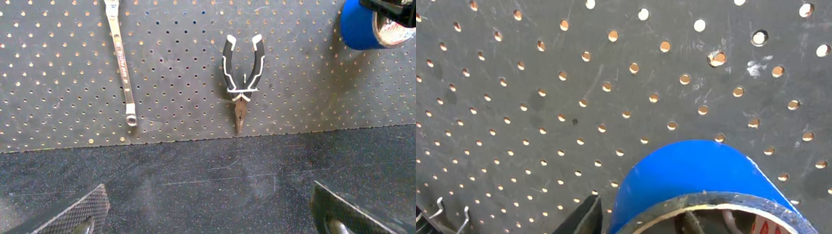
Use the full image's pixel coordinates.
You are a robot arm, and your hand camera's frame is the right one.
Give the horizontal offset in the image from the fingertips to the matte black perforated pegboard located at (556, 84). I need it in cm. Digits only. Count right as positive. -4.9
